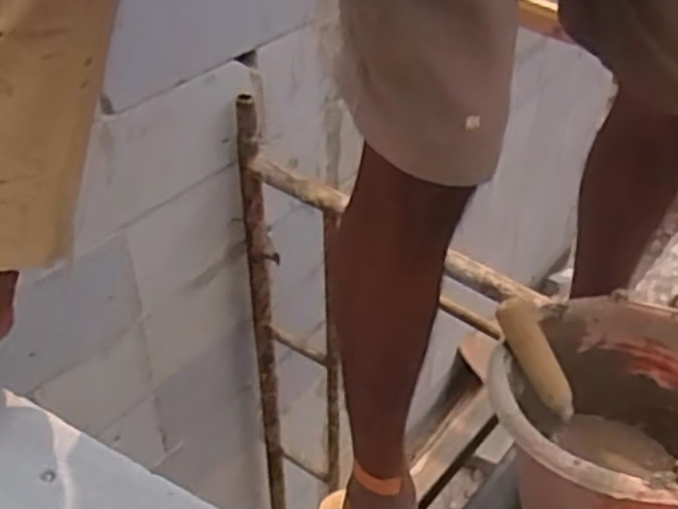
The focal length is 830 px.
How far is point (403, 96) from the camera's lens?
558 millimetres

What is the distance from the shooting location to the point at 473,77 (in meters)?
0.546

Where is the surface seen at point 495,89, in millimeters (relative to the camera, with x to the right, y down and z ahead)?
(105, -110, 558)

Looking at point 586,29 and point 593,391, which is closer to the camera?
point 586,29

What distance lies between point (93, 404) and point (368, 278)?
42.94 inches

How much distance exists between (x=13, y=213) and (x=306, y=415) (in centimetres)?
191.6

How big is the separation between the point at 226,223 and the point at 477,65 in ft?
4.337

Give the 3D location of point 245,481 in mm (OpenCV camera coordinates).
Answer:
(-268, 651, 2373)

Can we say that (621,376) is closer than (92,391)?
Yes

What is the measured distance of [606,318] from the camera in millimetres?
968

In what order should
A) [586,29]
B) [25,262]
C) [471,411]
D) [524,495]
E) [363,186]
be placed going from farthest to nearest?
[471,411], [524,495], [586,29], [363,186], [25,262]

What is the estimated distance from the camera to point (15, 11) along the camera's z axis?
43.5cm

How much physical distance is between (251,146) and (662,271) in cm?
83.9

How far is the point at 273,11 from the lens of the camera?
1.693 m

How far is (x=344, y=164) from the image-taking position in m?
2.121

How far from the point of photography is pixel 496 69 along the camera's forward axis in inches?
21.73

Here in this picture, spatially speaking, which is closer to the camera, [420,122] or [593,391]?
[420,122]

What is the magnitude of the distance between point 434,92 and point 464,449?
616 millimetres

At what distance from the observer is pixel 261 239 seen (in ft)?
6.095

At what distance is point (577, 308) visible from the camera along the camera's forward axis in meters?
0.963

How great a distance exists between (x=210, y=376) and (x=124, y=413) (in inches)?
10.14

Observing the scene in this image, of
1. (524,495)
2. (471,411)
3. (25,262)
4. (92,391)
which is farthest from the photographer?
(92,391)

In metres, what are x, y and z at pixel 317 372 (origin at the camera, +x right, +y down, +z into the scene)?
(-0.063, 0.344, 2.410)
